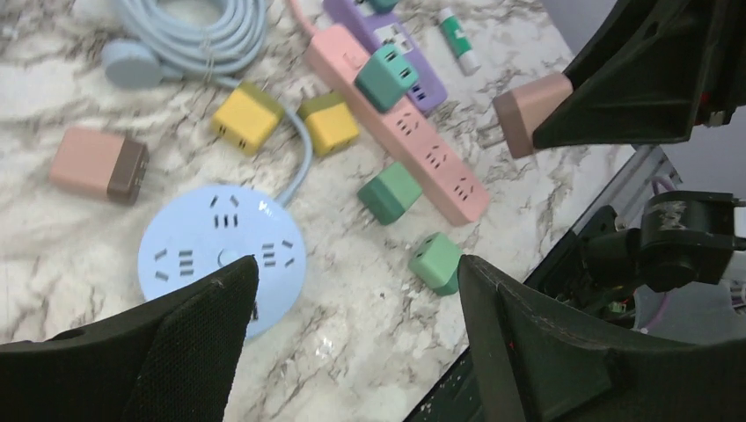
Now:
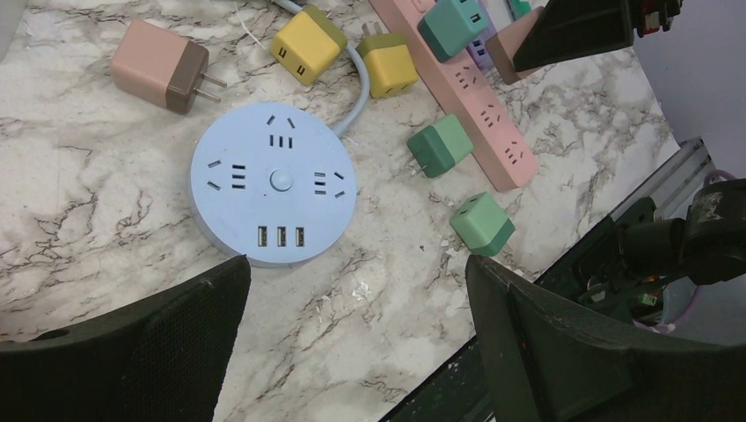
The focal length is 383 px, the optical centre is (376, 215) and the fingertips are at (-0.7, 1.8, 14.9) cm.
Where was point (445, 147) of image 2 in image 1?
[392, 196]
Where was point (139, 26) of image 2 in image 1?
[75, 133]
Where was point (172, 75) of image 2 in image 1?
[112, 174]
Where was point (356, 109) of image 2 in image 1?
[302, 172]
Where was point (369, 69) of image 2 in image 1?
[311, 131]
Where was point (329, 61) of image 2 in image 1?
[268, 132]
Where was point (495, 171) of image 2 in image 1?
[448, 209]
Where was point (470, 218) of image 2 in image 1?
[426, 260]
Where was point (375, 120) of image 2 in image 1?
[323, 178]
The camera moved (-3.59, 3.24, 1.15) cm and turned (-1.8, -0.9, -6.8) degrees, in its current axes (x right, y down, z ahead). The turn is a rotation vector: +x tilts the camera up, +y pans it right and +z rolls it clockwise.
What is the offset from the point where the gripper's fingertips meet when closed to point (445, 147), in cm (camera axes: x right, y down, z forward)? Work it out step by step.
Same point in image 1: (392, 196)
Lens distortion: small
With the camera's turn undone = (392, 196) rotated by (1.8, 0.9, 6.8) degrees = (401, 186)
Disparity in x = 401 - 445 = -44 px
Pixels from centre = 401 - 376 = 25 px
Depth = (focal length × move right - pixels from centre × move ahead) / disparity = (383 × (-3.59) - 25 × 1.15) / (-44) = (-1374.97 - 28.75) / (-44) = -1403.72 / (-44) = 31.9 cm
Right of the camera = (x - centre x) × depth / focal length = (445 - 376) × 31.9 / 383 = 5.7 cm
Down from the camera = (y - centre y) × depth / focal length = (147 - 215) × 31.9 / 383 = -5.7 cm
Offset = (right, down, depth) - fingertips = (5.7, -5.7, 31.9) - (-0.7, 1.8, 14.9) = (6.4, -7.5, 17.0) cm
Between the fingers? no
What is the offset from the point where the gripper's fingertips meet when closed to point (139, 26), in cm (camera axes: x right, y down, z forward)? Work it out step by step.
Same point in image 1: (75, 133)
Lens distortion: small
With the camera's turn undone = (75, 133) rotated by (1.8, 0.9, 6.8) degrees = (94, 87)
Disparity in y = 87 - 26 = 61 px
Pixels from centre = 87 - 215 = -128 px
Depth = (focal length × move down - pixels from centre × move ahead) / disparity = (383 × 3.24 - (-128) × 1.15) / 61 = (1240.92 - (-147.2)) / 61 = 1388.12 / 61 = 22.8 cm
Right of the camera ≈ -14.3 cm
Down from the camera ≈ -11.4 cm
Offset = (right, down, depth) - fingertips = (-14.3, -11.4, 22.8) - (-0.7, 1.8, 14.9) = (-13.6, -13.2, 7.9) cm
Between the fingers? no
